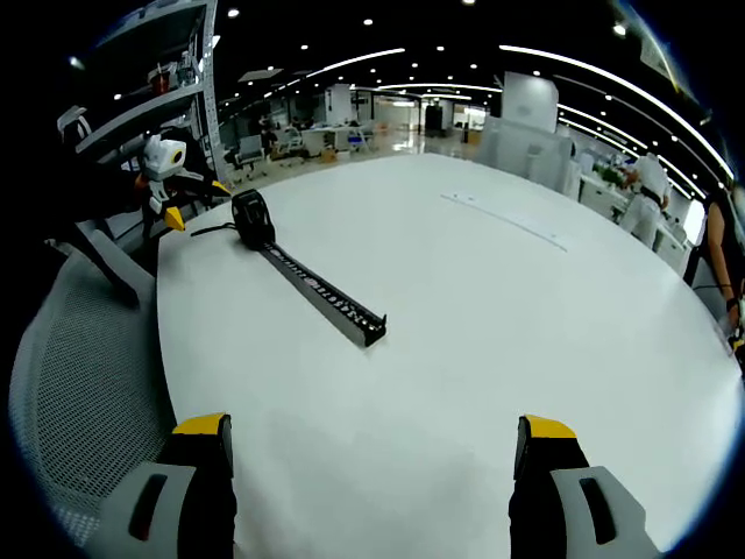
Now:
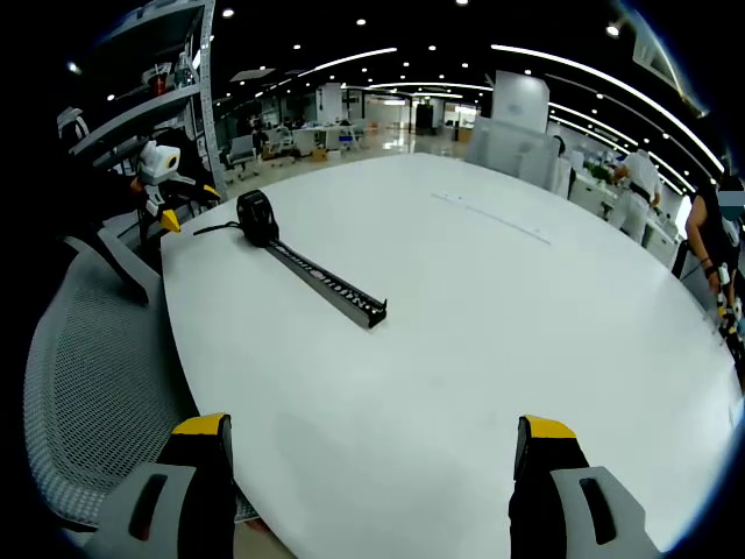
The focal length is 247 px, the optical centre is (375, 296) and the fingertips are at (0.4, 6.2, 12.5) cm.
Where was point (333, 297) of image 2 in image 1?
[327, 309]
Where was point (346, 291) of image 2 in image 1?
[341, 303]
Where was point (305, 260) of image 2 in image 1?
[300, 266]
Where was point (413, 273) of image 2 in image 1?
[418, 282]
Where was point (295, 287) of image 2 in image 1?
[288, 295]
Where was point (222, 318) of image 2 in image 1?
[211, 327]
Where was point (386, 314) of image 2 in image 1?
[385, 331]
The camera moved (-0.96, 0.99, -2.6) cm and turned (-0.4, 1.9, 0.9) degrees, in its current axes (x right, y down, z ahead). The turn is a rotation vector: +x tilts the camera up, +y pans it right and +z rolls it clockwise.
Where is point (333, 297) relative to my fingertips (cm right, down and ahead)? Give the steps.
Match in image 1: (327, 309)
Lens distortion: small
Corrected for the turn = (327, 309) rotated by (0.4, -1.9, -0.9) degrees = (319, 308)
Shift in x = 319 - 333 = -14 px
Pixels from centre = 319 - 375 = -56 px
Depth = (focal length · move right - pixels from centre · move ahead) / shift = (247 · (-0.96) - (-56) · (-2.6)) / (-14) = (-237.12 - 145.6) / (-14) = -382.72 / (-14) = 27.3 cm
Right of the camera = (x - centre x) · depth / focal length = (333 - 375) · 27.3 / 247 = -4.6 cm
Down from the camera = (y - centre y) · depth / focal length = (297 - 296) · 27.3 / 247 = 0.1 cm
From the fingertips = (right, down, depth) - fingertips = (-4.6, 0.1, 27.3) - (0.4, 6.2, 12.5) = (-5.0, -6.1, 14.8) cm
Between the fingers? no
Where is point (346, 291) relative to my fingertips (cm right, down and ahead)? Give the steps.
Match in image 1: (341, 303)
Lens distortion: small
Corrected for the turn = (341, 303) rotated by (0.4, -1.9, -0.9) degrees = (333, 302)
Shift in x = 333 - 346 = -13 px
Pixels from centre = 333 - 375 = -42 px
Depth = (focal length · move right - pixels from centre · move ahead) / shift = (247 · (-0.96) - (-42) · (-2.6)) / (-13) = (-237.12 - 109.2) / (-13) = -346.32 / (-13) = 26.6 cm
Right of the camera = (x - centre x) · depth / focal length = (346 - 375) · 26.6 / 247 = -3.1 cm
Down from the camera = (y - centre y) · depth / focal length = (291 - 296) · 26.6 / 247 = -0.5 cm
From the fingertips = (right, down, depth) - fingertips = (-3.1, -0.5, 26.6) - (0.4, 6.2, 12.5) = (-3.5, -6.7, 14.1) cm
Between the fingers? no
